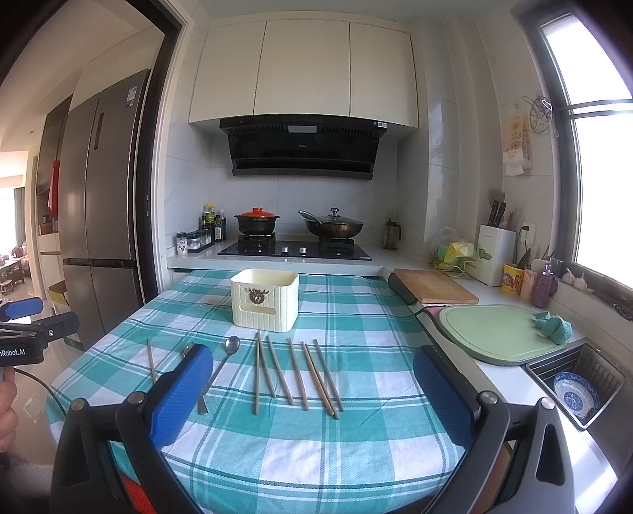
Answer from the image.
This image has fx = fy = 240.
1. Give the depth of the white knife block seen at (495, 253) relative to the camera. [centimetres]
Depth: 78.8 cm.
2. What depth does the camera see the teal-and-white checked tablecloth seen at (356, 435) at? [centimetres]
30.4 cm.
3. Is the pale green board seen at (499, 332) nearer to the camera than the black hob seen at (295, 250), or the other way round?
The pale green board is closer.
